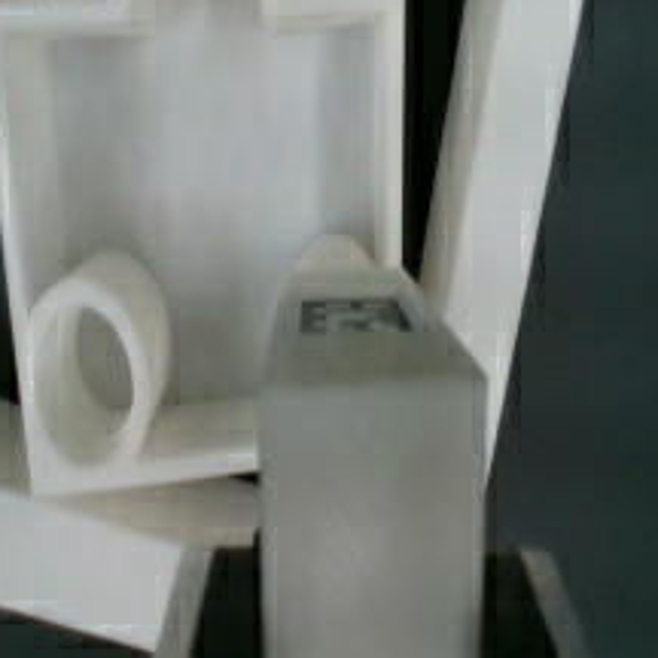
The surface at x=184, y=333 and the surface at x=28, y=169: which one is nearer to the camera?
The surface at x=28, y=169
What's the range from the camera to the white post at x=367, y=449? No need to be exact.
~63 mm
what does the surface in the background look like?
plain, dark grey surface
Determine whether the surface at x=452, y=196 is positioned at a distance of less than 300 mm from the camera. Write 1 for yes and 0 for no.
1
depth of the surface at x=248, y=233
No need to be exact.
~154 mm
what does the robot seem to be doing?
probably assembling furniture parts
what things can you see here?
white tray-like part, hollow round pieces, white bars, block with a printed tag
